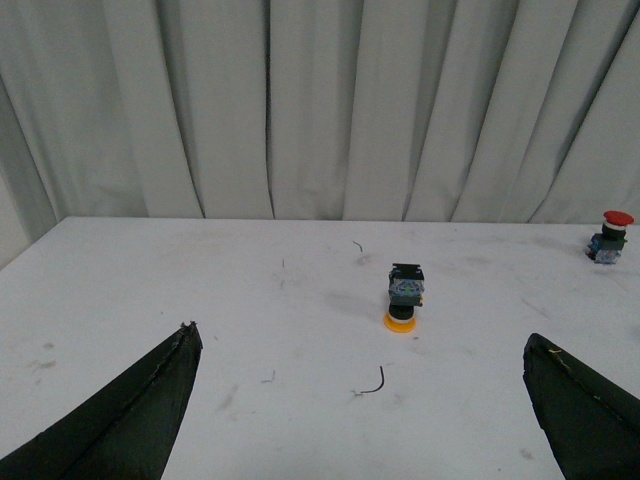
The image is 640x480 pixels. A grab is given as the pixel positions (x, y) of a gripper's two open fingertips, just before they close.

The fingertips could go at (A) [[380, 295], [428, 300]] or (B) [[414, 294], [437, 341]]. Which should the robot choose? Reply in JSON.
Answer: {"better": "A", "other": "finger_hits_object"}

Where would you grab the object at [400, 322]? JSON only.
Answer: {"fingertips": [[374, 298], [433, 290]]}

